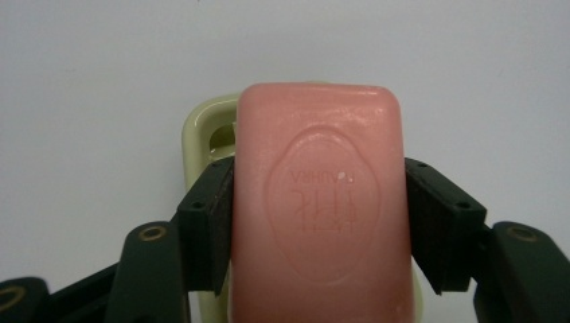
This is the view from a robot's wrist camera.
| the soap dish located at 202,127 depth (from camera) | 139 millimeters |
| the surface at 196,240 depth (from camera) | 68 millimeters |
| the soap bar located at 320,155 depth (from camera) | 81 millimeters |
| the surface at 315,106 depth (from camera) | 84 millimeters |
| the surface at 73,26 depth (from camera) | 198 millimeters |
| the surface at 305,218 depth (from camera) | 78 millimeters |
